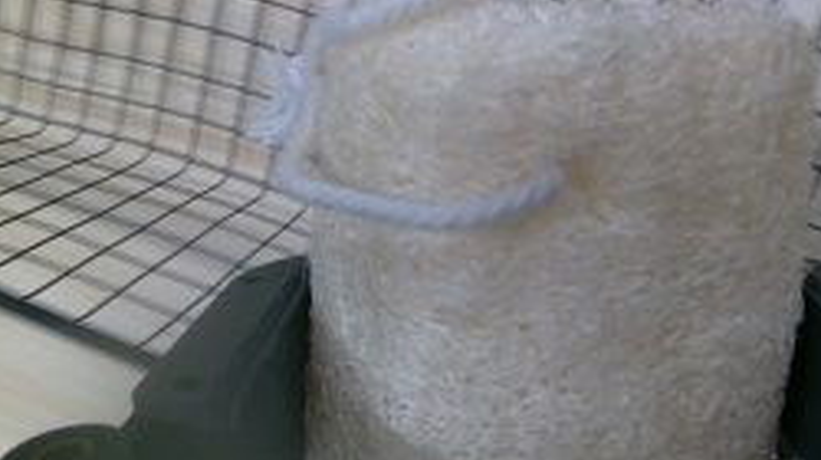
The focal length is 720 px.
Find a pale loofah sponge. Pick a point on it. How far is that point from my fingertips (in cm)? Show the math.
Where the fingertips would meet: pixel (534, 300), depth ≈ 11.2 cm
Pale loofah sponge: pixel (550, 369), depth ≈ 7.3 cm
Ahead = object depth - fingertip depth = 7.3 - 11.2 = -3.9 cm
Right of the fingertips ≈ -0.2 cm
Down from the fingertips ≈ 0.5 cm
Total distance = √(ahead² + right² + down²) = √((-3.9)² + (-0.2)² + 0.5²) = 3.9 cm
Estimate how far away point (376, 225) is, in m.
0.07
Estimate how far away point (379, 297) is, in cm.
7.5
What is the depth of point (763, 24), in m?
0.07
